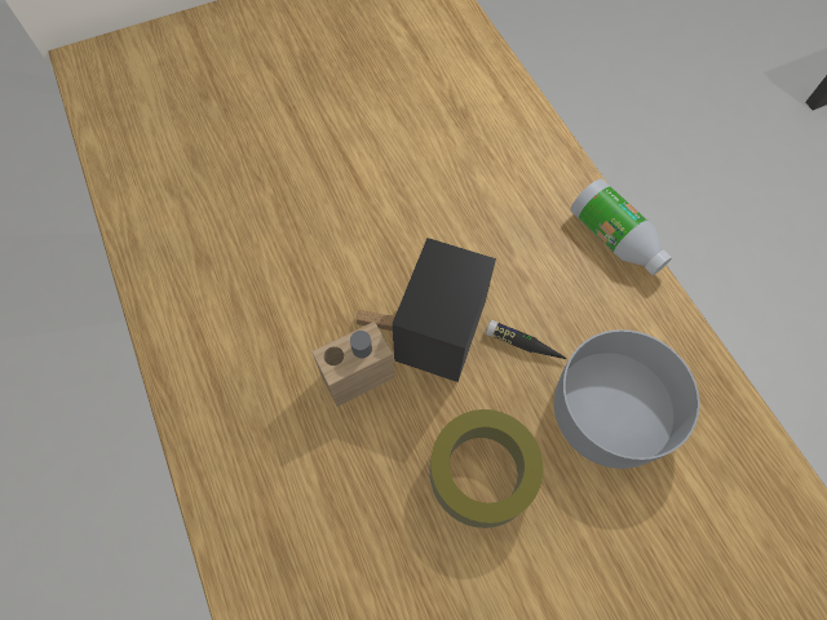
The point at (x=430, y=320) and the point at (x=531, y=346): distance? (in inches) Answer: 5.9 inches
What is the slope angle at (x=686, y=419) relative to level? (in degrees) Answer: 88 degrees
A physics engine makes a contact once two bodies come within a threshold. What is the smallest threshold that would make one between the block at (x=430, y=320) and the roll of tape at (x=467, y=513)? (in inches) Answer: 1.9 inches
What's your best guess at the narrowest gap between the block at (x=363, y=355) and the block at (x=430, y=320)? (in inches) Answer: 0.4 inches
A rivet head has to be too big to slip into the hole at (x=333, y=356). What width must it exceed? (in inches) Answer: 0.8 inches
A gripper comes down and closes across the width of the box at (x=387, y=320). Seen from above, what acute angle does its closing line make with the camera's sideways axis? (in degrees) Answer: 79 degrees
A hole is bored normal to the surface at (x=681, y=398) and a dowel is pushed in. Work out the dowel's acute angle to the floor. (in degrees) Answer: 3 degrees
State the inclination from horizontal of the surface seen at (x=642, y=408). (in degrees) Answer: 0 degrees
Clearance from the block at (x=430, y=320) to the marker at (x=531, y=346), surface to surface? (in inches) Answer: 0.5 inches
